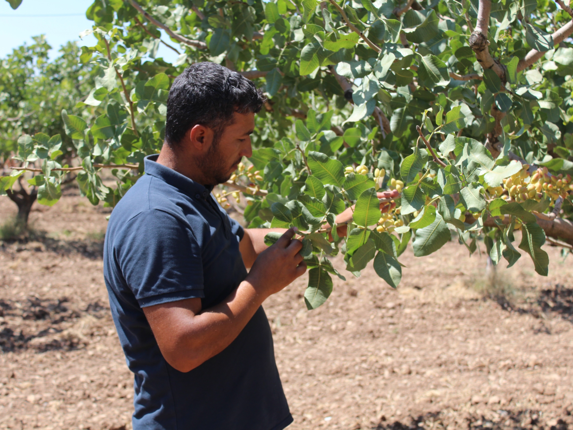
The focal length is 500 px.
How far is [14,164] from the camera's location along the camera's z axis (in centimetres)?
882

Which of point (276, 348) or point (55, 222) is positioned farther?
point (55, 222)

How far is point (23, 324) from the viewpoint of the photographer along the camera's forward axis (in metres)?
5.10

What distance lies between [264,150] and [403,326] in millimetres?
3955

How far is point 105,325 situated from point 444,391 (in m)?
3.42

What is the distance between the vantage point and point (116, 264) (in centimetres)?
124

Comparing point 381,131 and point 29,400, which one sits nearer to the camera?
point 381,131

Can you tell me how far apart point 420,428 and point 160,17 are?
9.68 feet

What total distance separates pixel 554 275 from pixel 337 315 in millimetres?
3444

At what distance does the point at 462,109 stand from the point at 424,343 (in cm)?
373

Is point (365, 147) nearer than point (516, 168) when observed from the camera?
No

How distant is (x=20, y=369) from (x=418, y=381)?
3.34 meters

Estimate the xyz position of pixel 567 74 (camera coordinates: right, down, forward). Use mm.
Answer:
(1027, -512, 1837)

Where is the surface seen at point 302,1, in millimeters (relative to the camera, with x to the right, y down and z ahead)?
(46, -621, 1449)

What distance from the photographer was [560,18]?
2116 mm

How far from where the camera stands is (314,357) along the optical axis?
15.2ft

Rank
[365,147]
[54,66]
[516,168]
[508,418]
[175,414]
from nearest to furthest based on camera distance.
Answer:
[516,168] → [175,414] → [365,147] → [508,418] → [54,66]

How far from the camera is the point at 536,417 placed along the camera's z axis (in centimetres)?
338

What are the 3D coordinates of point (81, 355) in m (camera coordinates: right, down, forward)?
(-1.89, 1.29, 4.57)

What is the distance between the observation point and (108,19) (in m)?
2.16

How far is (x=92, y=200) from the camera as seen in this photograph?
184cm

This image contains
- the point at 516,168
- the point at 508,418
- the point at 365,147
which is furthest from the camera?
the point at 508,418

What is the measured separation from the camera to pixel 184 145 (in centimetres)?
135
